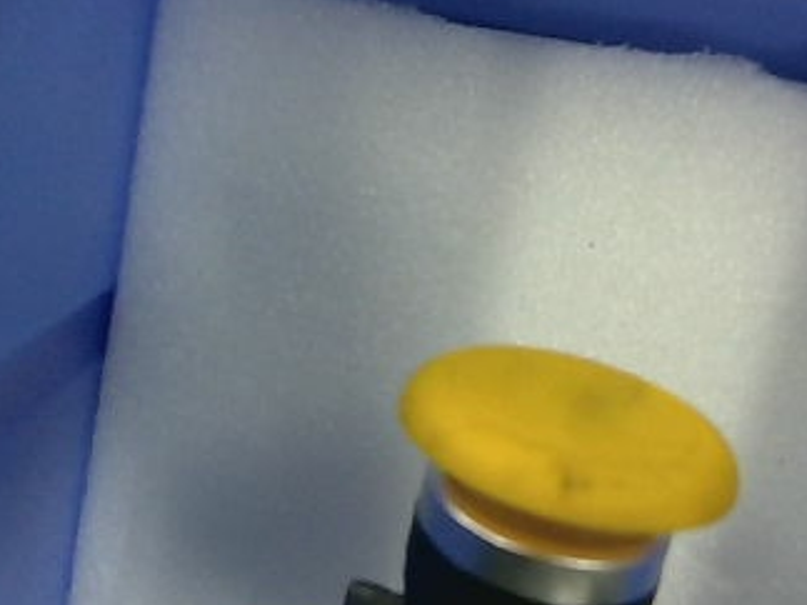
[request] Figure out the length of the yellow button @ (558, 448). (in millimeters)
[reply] Around 42 mm long.
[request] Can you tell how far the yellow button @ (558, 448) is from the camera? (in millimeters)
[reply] It's 139 mm away.
